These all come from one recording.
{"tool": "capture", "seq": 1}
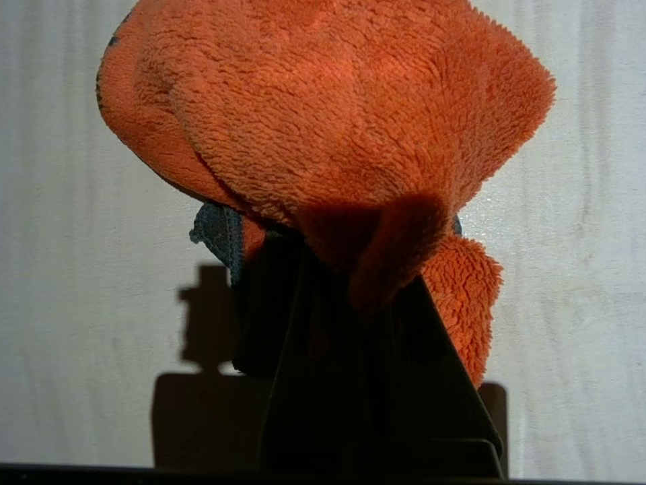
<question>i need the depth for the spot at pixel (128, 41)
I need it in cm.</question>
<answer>12 cm</answer>
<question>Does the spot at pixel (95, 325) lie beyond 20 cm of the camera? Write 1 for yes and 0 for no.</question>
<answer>0</answer>
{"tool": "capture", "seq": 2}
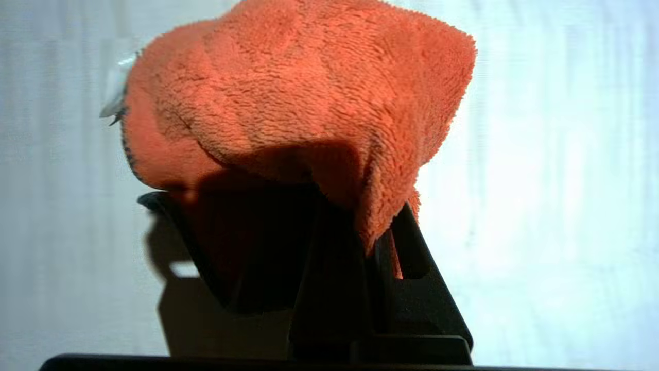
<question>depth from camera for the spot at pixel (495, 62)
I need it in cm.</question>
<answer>17 cm</answer>
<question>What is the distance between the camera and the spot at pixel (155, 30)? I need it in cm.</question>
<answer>14 cm</answer>
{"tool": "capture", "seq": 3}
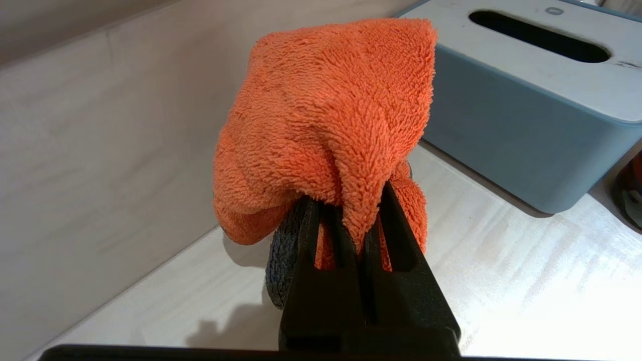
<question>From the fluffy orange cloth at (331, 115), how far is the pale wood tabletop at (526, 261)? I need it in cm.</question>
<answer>18 cm</answer>
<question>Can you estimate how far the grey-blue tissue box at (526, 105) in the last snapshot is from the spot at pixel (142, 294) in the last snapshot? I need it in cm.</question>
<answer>27 cm</answer>
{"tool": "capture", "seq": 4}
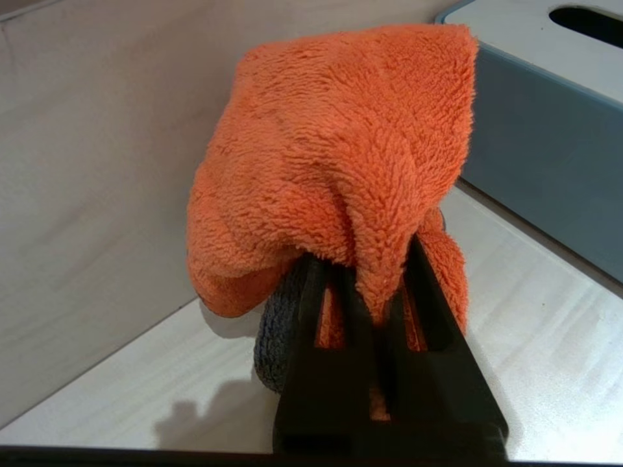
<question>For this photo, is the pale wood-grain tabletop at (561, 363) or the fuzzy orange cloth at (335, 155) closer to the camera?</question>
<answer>The fuzzy orange cloth</answer>
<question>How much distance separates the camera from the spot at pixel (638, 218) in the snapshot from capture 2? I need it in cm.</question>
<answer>19 cm</answer>
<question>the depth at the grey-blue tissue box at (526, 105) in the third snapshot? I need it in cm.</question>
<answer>18 cm</answer>
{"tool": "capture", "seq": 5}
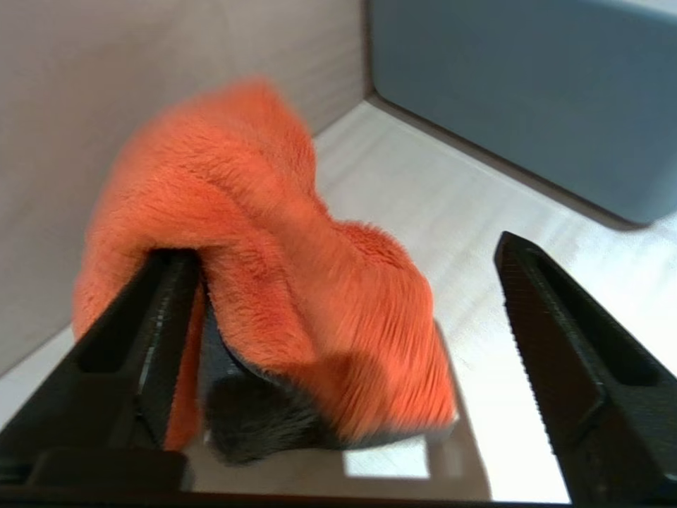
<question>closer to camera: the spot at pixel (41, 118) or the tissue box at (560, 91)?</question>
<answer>The spot at pixel (41, 118)</answer>
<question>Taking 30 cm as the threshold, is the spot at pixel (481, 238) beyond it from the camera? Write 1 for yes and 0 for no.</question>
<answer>0</answer>
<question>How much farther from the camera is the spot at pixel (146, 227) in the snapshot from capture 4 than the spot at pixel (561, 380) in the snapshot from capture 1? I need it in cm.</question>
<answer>4 cm</answer>
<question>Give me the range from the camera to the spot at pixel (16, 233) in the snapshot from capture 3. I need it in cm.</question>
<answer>15 cm</answer>
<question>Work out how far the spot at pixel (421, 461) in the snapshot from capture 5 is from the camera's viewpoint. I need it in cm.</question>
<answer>16 cm</answer>
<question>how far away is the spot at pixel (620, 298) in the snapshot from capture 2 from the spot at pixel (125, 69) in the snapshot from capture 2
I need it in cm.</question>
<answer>28 cm</answer>
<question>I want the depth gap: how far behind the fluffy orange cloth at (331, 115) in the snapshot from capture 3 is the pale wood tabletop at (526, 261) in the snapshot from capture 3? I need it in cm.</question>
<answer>11 cm</answer>
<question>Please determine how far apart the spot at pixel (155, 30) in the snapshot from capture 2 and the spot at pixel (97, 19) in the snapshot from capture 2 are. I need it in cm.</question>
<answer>2 cm</answer>
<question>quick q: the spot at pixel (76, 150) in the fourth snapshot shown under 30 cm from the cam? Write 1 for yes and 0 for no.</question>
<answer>1</answer>
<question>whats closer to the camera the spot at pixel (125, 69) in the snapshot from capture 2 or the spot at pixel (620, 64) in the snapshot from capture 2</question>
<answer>The spot at pixel (125, 69) in the snapshot from capture 2</answer>
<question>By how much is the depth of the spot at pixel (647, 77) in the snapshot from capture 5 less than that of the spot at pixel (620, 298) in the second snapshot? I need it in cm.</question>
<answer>3 cm</answer>
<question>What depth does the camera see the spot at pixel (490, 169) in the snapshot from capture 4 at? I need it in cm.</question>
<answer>22 cm</answer>
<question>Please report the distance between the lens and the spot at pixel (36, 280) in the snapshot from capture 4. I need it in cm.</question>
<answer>16 cm</answer>
